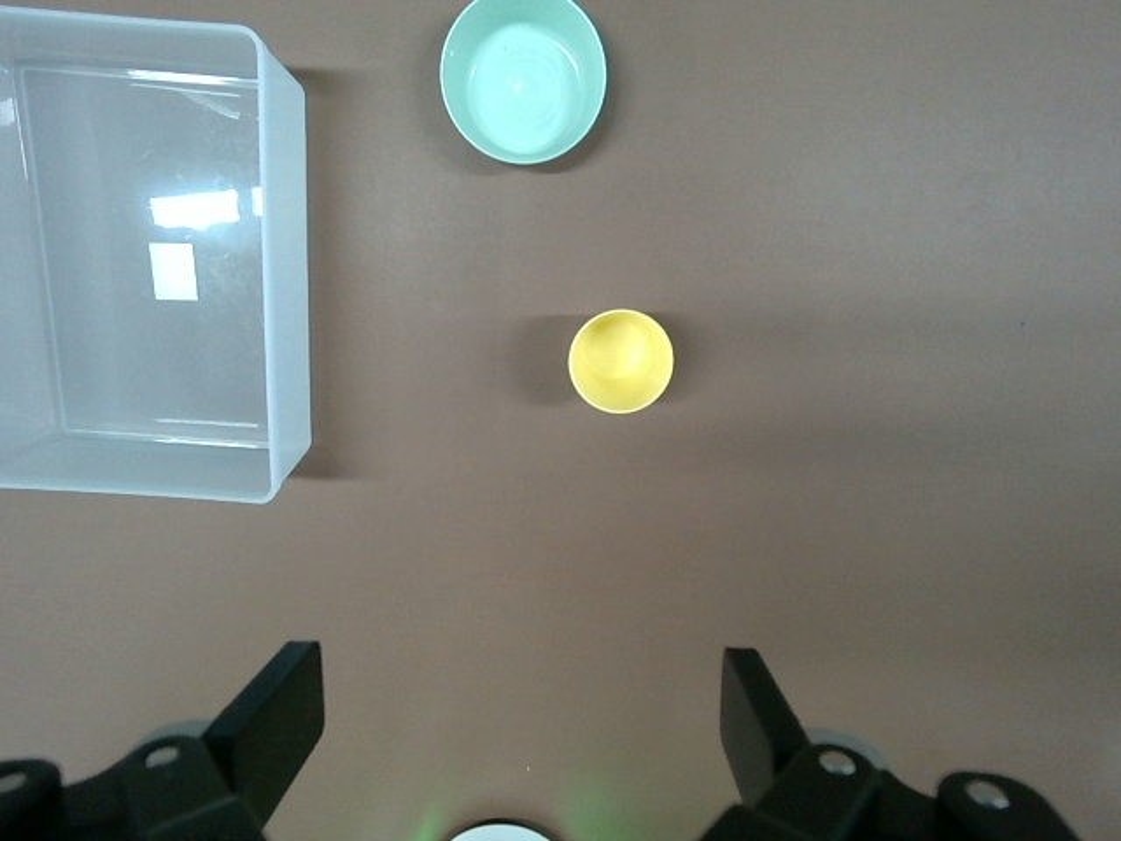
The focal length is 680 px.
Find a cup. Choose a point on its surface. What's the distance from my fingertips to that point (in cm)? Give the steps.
Where the fingertips would meet: at (523, 684), depth ≈ 16.4 cm
Cup: at (620, 358), depth ≈ 57.3 cm
Ahead = object depth − fingertip depth = 57.3 − 16.4 = 40.9 cm
Right of the fingertips ≈ 5.6 cm
Down from the fingertips ≈ -12.1 cm
Total distance = √(ahead² + right² + down²) = √(40.9² + 5.6² + (-12.1)²) = 43.0 cm
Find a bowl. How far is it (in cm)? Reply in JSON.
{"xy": [522, 81], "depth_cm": 52.7}
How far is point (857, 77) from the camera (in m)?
0.531
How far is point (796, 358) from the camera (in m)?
0.585
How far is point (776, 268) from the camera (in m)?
0.566
